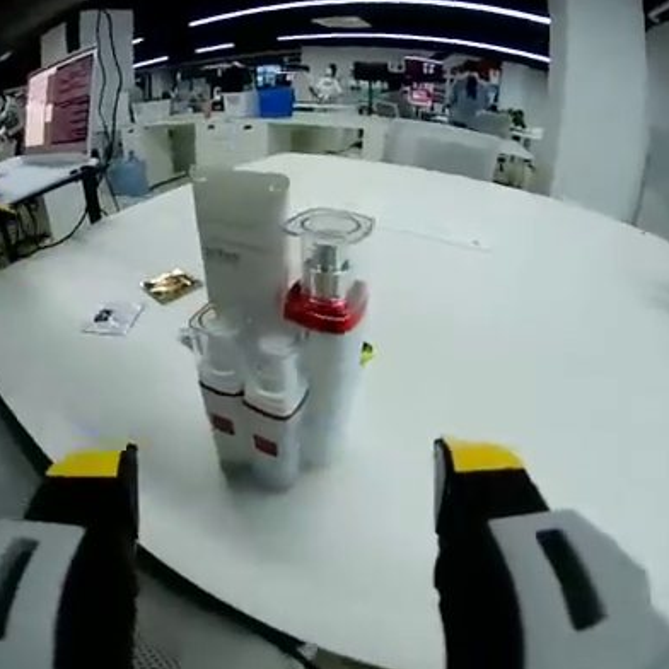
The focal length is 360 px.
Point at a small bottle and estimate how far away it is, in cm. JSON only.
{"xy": [277, 388], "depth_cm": 16.4}
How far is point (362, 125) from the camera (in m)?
2.329
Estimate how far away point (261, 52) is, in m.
4.800
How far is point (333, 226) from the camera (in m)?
0.161
